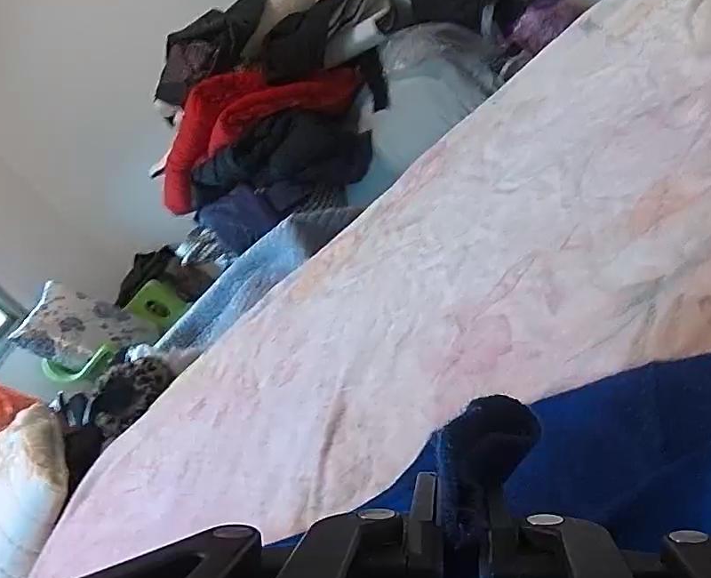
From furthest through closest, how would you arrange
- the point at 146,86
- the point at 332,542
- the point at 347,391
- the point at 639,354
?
the point at 146,86 → the point at 347,391 → the point at 639,354 → the point at 332,542

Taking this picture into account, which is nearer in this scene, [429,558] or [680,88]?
[429,558]

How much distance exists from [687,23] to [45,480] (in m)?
0.97

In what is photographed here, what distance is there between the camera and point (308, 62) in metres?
1.87

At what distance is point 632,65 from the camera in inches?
16.19

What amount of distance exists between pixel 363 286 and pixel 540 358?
264 mm

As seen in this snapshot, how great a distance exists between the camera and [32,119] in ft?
9.09

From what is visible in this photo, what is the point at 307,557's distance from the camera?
0.274ft

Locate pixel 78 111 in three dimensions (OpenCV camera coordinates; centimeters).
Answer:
(-123.8, -78.4, 269.9)

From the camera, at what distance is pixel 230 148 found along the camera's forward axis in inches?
70.06

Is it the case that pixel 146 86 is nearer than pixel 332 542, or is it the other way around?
pixel 332 542

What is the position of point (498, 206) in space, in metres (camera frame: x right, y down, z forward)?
(0.092, -0.055, 0.428)

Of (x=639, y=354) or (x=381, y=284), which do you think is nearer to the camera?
(x=639, y=354)

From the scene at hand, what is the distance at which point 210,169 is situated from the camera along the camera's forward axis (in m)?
1.87

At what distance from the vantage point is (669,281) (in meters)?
0.24

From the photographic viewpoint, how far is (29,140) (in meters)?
2.83

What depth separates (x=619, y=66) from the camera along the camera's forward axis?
0.43 meters

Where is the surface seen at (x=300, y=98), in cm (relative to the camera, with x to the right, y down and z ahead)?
(-16.4, -54.0, 184.1)

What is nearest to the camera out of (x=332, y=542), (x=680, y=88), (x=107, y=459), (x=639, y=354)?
(x=332, y=542)

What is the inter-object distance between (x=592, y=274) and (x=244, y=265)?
84.2 centimetres

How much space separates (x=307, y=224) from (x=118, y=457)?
445 mm

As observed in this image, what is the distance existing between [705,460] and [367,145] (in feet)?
5.88

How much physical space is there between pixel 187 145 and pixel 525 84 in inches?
58.64
